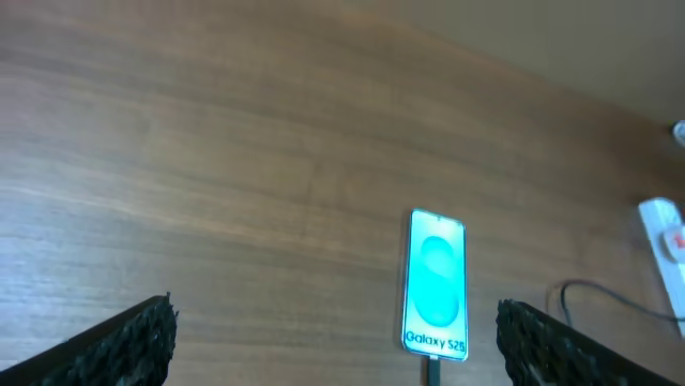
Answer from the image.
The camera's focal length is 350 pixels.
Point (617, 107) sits 66.3 cm from the camera.
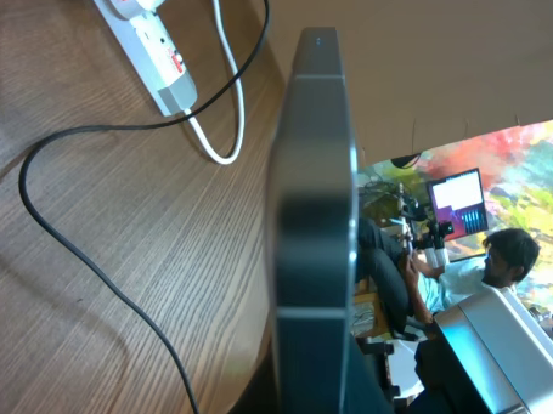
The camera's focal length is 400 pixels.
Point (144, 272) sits 37.4 cm from the camera.
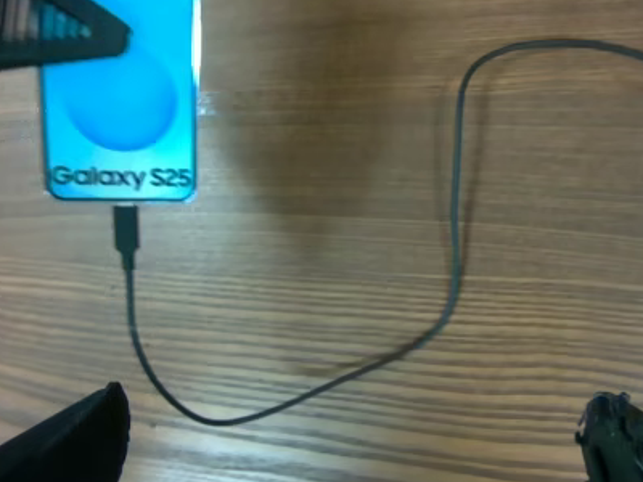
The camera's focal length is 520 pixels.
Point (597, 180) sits 30.8 cm from the camera.
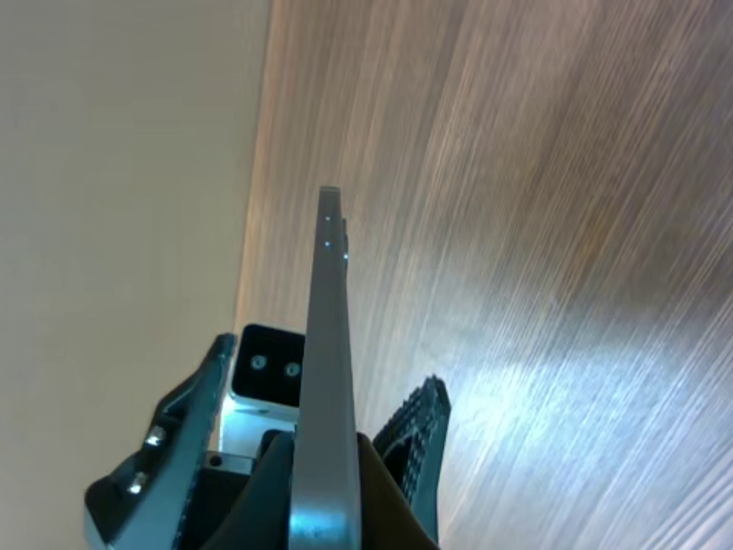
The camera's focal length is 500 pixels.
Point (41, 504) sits 58.2 cm from the camera.
